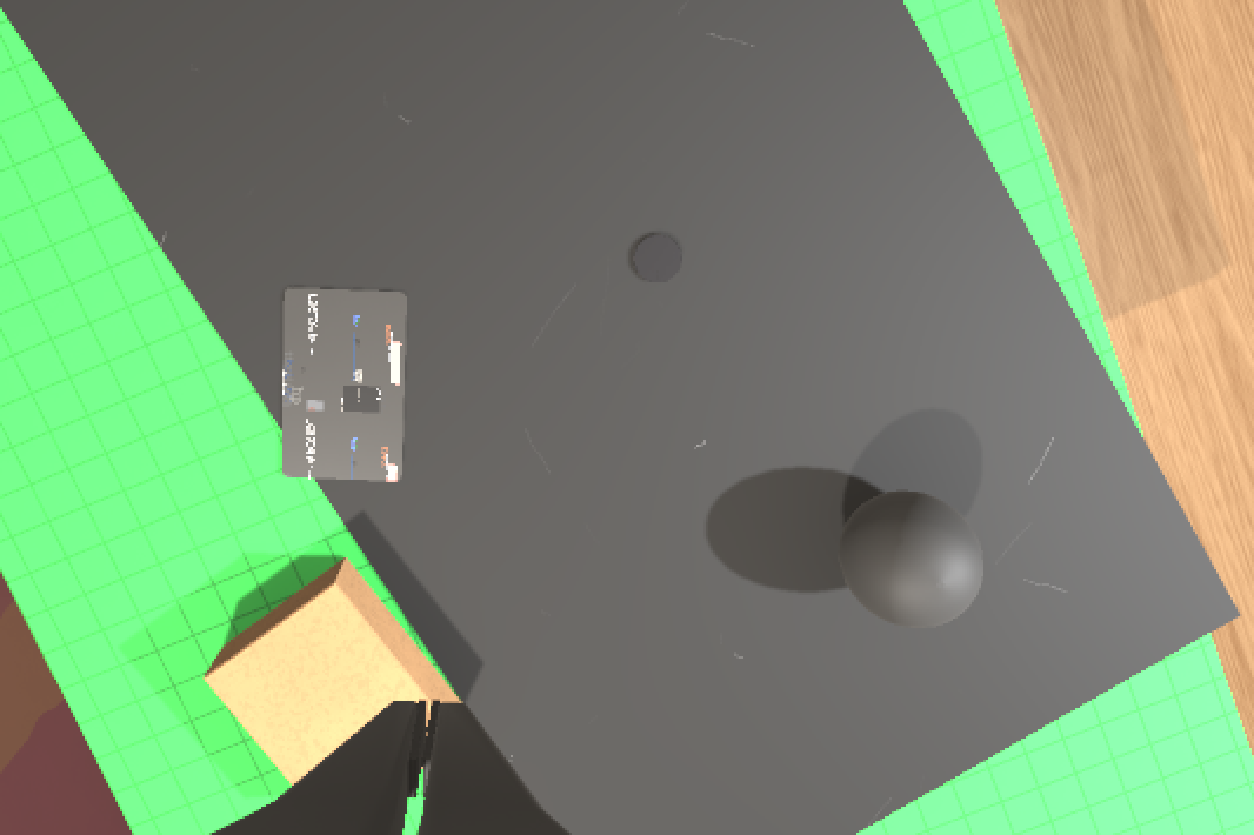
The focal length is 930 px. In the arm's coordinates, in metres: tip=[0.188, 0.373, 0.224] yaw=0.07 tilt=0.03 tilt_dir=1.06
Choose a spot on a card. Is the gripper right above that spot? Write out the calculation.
Card: pixel (344, 384)
Where the gripper would land: (475, 374)
Error right in the image ≈ -0.057 m
Error up in the image ≈ -0.005 m
Image right, in the arm's axes = (cos(yaw), sin(yaw)) = (cos(0.07), sin(0.07)) = (0.998, 0.070)
Image up, in the arm's axes = (-sin(yaw), cos(yaw)) = (-0.070, 0.998)
Move = error right × image right + error up × image up = -0.057 × (0.998, 0.070) + (-0.005) × (-0.070, 0.998) = (-0.057, -0.009) m
Goal = tip + move = (0.188, 0.373) + (-0.057, -0.009) = (0.131, 0.364) m
Length of the move = √((-0.057)² + (-0.009)²) = 0.058 m
Lined up (within 0.02 m)? 0.058 ≥ 0.02, so no
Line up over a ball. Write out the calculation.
Ball: pixel (911, 558)
Where the gripper would land: (475, 374)
Error right in the image ≈ 0.177 m
Error up in the image ≈ -0.060 m
Image right, in the arm's axes = (cos(yaw), sin(yaw)) = (cos(0.07), sin(0.07)) = (0.998, 0.070)
Image up, in the arm's axes = (-sin(yaw), cos(yaw)) = (-0.070, 0.998)
Move = error right × image right + error up × image up = 0.177 × (0.998, 0.070) + (-0.060) × (-0.070, 0.998) = (0.181, -0.047) m
Goal = tip + move = (0.188, 0.373) + (0.181, -0.047) = (0.369, 0.326) m
Length of the move = √(0.181² + (-0.047)²) = 0.187 m
Lined up to begin with (within 0.02 m)? 0.187 ≥ 0.02, so no
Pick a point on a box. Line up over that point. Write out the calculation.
Box: pixel (321, 671)
Where the gripper would land: (475, 374)
Error right in the image ≈ -0.062 m
Error up in the image ≈ -0.125 m
Image right, in the arm's axes = (cos(yaw), sin(yaw)) = (cos(0.07), sin(0.07)) = (0.998, 0.070)
Image up, in the arm's axes = (-sin(yaw), cos(yaw)) = (-0.070, 0.998)
Move = error right × image right + error up × image up = -0.062 × (0.998, 0.070) + (-0.125) × (-0.070, 0.998) = (-0.053, -0.129) m
Goal = tip + move = (0.188, 0.373) + (-0.053, -0.129) = (0.135, 0.244) m
Length of the move = √((-0.053)² + (-0.129)²) = 0.139 m
Lined up to begin with (within 0.02 m)? 0.139 ≥ 0.02, so no
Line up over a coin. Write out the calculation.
Coin: pixel (657, 257)
Where the gripper would land: (475, 374)
Error right in the image ≈ 0.079 m
Error up in the image ≈ 0.056 m
Image right, in the arm's axes = (cos(yaw), sin(yaw)) = (cos(0.07), sin(0.07)) = (0.998, 0.070)
Image up, in the arm's axes = (-sin(yaw), cos(yaw)) = (-0.070, 0.998)
Move = error right × image right + error up × image up = 0.079 × (0.998, 0.070) + 0.056 × (-0.070, 0.998) = (0.075, 0.061) m
Goal = tip + move = (0.188, 0.373) + (0.075, 0.061) = (0.263, 0.434) m
Length of the move = √(0.075² + 0.061²) = 0.097 m
Lined up to begin with (within 0.02 m)? 0.097 ≥ 0.02, so no
